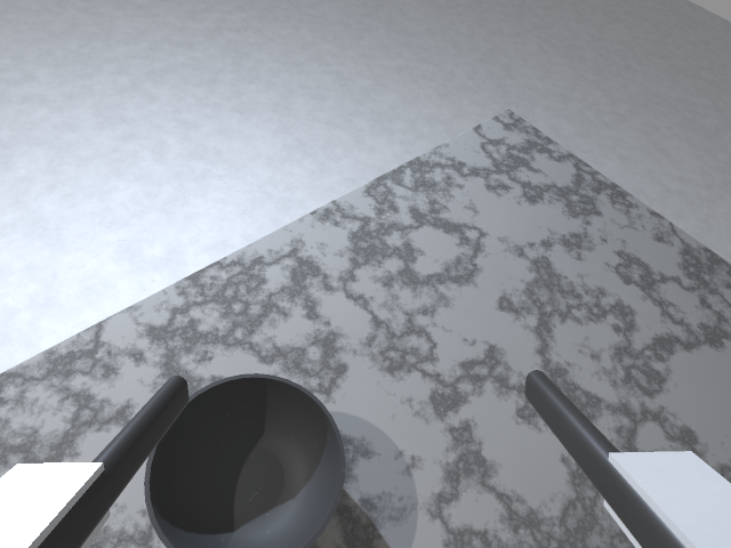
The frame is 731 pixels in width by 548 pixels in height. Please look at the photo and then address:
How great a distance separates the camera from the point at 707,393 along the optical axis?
0.474 meters

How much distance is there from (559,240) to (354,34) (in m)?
2.159

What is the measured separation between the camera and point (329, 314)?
17.71 inches

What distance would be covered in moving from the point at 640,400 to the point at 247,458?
367 millimetres

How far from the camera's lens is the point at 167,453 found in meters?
0.322

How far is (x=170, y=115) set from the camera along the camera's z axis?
1768mm

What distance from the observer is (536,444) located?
41.0cm

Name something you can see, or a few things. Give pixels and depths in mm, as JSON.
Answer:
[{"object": "bowl", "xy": [246, 467], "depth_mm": 354}]

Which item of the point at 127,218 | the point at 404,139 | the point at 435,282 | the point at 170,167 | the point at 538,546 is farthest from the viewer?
the point at 404,139

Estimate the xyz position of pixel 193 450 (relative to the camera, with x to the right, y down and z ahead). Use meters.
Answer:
(-0.125, 0.128, 0.343)

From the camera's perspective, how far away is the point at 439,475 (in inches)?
14.94

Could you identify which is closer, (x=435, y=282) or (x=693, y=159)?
(x=435, y=282)

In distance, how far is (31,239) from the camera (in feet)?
4.438

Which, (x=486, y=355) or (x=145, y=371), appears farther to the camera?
(x=486, y=355)

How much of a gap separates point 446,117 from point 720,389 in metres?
1.798

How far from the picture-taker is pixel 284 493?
0.348 meters

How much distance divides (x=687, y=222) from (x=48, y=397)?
7.377 feet

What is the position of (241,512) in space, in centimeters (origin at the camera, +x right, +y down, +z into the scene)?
(-8.8, 16.9, 33.6)
